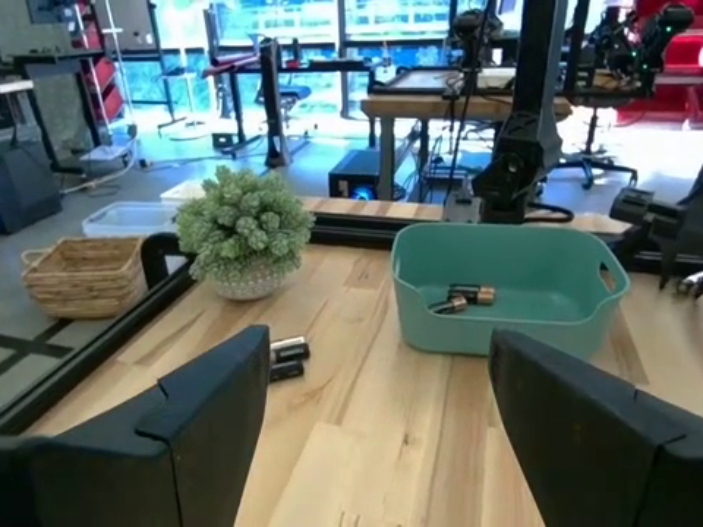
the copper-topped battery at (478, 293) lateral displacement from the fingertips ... Right: 13.7 centimetres
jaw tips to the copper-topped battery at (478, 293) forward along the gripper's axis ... 38.0 centimetres
